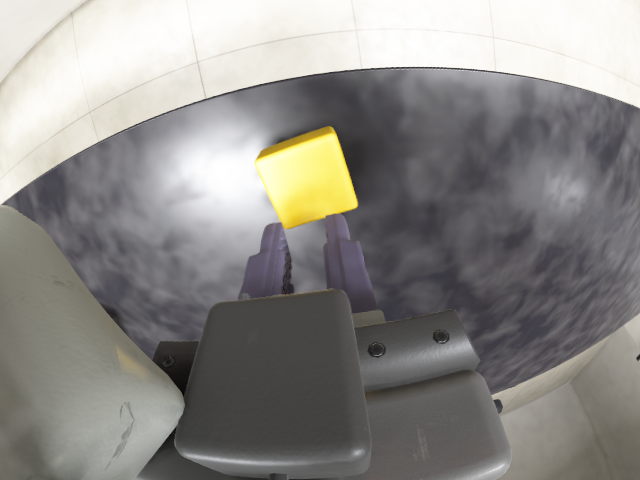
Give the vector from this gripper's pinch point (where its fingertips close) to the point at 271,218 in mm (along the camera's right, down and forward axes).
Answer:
(-29, -15, 41)

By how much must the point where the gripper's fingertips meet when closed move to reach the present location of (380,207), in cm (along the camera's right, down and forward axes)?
(5.2, -2.3, 3.9)

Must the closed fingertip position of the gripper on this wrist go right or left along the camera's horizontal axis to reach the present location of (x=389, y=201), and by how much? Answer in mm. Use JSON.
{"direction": "right", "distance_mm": 58}

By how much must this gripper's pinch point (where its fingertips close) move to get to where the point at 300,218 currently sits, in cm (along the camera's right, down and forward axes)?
(-0.5, -1.3, 1.0)

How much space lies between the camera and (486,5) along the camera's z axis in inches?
26.25

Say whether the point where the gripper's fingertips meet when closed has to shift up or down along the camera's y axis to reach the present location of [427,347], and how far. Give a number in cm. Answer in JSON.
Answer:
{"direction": "down", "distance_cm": 2.8}

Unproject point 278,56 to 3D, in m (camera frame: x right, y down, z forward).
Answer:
(-0.150, -0.664, 0.822)

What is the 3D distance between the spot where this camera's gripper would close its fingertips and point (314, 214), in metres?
0.018

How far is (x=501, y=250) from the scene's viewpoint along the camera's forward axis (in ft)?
0.742

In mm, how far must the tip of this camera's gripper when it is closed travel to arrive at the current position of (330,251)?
40

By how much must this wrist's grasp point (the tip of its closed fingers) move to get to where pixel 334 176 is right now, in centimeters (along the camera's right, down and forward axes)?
(1.6, -3.6, -0.4)

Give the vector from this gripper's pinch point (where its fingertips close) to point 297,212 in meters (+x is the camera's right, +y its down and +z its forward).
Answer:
(-0.007, -0.016, 0.008)

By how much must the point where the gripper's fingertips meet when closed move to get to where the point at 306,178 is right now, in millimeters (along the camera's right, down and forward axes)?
(-1, -35, -4)

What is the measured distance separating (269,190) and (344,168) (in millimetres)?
46

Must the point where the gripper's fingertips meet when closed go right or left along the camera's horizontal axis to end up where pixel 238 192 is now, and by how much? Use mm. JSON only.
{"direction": "left", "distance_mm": 51}

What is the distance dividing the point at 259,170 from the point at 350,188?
54 mm

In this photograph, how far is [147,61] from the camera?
2.511 ft

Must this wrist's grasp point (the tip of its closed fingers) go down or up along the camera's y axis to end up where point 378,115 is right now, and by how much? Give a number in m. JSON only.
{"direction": "up", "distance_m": 0.080}

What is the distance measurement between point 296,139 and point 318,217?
5.0 centimetres

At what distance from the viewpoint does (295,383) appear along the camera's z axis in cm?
3.9
